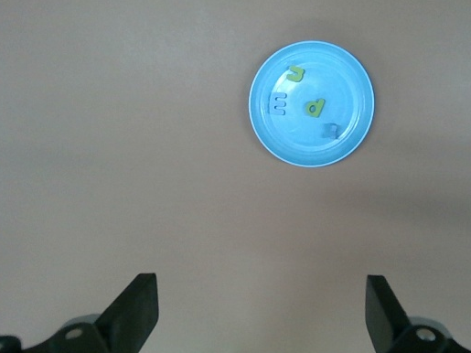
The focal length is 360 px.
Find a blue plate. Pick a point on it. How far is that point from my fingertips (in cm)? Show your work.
Where the fingertips would meet: at (261, 295), depth ≈ 16.4 cm
Blue plate: at (312, 95), depth ≈ 58.3 cm
Forward = object depth - fingertip depth = 58.3 - 16.4 = 41.9 cm
Right of the fingertips ≈ 5.7 cm
Down from the fingertips ≈ -17.0 cm
Total distance = √(forward² + right² + down²) = √(41.9² + 5.7² + (-17.0)²) = 45.6 cm
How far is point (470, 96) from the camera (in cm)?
56.9
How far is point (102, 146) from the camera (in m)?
0.629
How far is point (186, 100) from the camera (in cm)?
60.3
